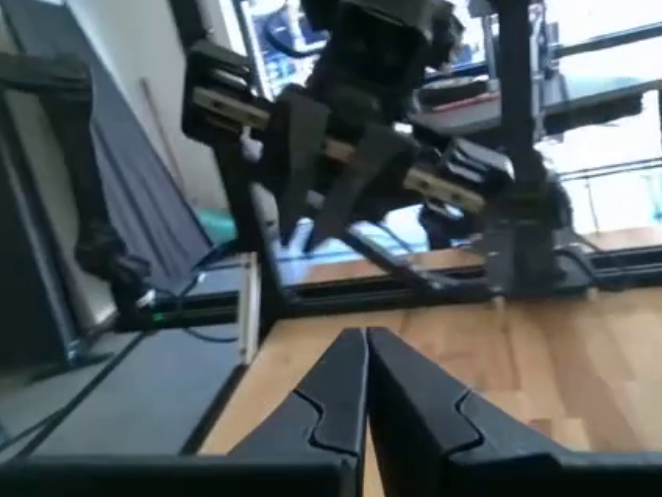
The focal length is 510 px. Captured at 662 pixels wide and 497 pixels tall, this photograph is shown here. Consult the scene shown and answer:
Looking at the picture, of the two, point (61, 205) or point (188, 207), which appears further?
point (188, 207)

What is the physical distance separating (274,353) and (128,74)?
3248mm

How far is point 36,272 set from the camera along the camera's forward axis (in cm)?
257.0

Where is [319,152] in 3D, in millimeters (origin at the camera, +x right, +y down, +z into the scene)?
(-6, -50, 267)

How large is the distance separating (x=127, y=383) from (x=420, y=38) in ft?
7.891

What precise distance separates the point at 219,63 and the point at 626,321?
1.648 feet

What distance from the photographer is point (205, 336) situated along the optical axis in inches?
30.25

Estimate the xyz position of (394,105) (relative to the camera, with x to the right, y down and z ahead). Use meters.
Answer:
(0.035, -0.079, 0.282)

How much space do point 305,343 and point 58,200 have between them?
2.386 metres

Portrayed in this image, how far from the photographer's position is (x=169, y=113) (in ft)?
11.422

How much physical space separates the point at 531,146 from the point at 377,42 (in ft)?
1.207

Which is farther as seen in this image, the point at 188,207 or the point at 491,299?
the point at 188,207

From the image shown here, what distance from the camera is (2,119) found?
2.362 m

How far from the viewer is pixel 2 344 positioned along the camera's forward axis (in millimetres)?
2706

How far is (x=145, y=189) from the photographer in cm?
304.5

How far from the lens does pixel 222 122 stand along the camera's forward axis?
299mm

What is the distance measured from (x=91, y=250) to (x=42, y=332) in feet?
7.438

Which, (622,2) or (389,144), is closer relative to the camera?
(389,144)

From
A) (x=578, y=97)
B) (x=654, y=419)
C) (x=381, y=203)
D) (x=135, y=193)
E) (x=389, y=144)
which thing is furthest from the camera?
(x=135, y=193)

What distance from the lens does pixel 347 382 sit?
7.6 cm

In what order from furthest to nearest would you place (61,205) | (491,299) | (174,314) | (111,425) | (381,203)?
(61,205) → (111,425) → (174,314) → (491,299) → (381,203)

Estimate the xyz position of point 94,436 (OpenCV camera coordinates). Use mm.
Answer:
(-945, 751, 1980)

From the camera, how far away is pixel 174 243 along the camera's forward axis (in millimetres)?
3151
